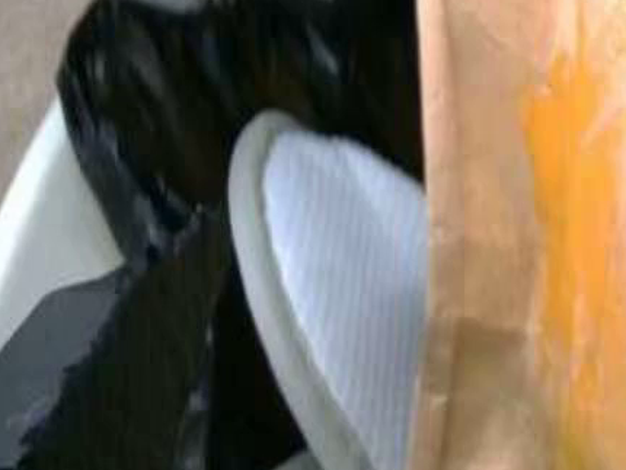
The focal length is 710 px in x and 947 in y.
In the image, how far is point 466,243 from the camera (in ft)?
0.467

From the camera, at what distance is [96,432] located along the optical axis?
89mm

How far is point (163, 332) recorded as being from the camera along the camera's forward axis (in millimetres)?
106

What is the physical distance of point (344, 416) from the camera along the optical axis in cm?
17.5

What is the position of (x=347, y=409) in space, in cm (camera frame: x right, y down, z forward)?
(0.9, 3.2, 17.5)

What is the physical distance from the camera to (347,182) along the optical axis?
21.1 cm

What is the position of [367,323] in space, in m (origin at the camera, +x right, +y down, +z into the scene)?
(0.015, 0.018, 0.190)

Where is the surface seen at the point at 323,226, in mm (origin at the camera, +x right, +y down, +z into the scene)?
(4, -2, 197)

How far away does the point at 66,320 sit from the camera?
96 millimetres

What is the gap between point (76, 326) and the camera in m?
0.095

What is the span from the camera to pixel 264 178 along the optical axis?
198mm

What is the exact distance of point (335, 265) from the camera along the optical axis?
0.193 m

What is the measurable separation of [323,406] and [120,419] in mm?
86

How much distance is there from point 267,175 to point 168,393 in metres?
0.097
